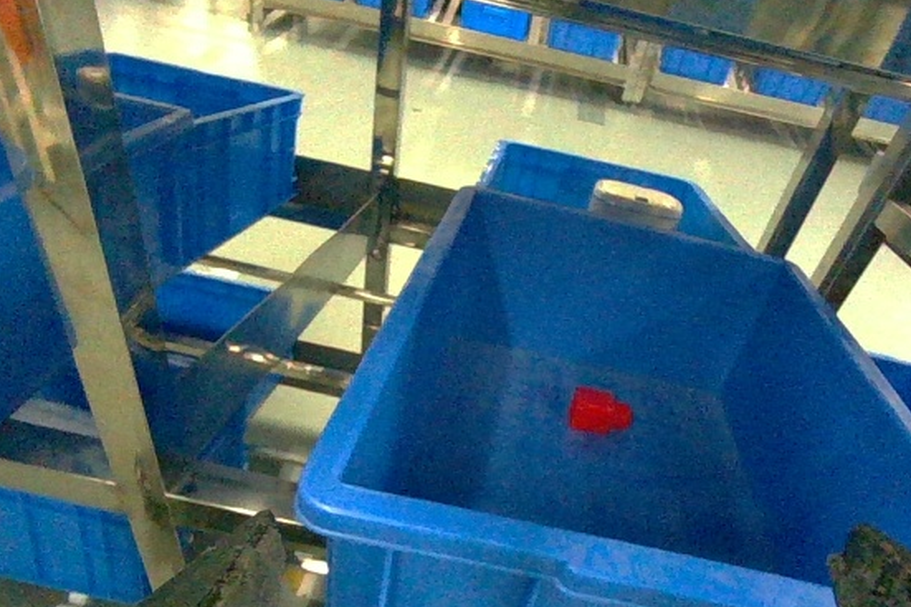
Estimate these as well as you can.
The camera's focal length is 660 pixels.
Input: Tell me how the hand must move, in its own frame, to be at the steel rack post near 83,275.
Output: left 243 mm, down 57 mm and forward 262 mm
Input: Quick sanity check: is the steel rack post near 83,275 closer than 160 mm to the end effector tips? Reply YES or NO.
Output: NO
